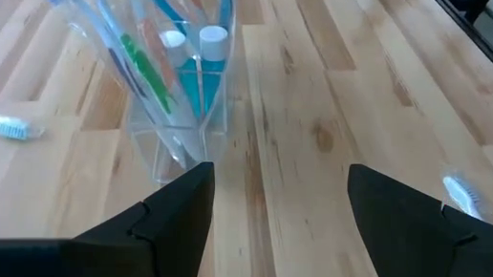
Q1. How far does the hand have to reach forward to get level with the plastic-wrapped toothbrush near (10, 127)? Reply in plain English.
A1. The plastic-wrapped toothbrush near (10, 127): 16.8 cm.

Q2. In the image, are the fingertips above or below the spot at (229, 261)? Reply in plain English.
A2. The fingertips appear above the spot at (229, 261) in the image.

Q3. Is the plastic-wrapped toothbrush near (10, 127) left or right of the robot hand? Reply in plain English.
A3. It's left for the plastic-wrapped toothbrush near (10, 127).

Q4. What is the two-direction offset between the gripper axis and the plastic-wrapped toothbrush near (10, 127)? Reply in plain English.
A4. You'd move 23.7 cm to the left and 4.0 cm down.

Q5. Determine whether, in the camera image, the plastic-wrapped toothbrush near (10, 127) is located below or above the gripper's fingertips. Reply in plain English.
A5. In the camera image, the plastic-wrapped toothbrush near (10, 127) is above the gripper's fingertips.

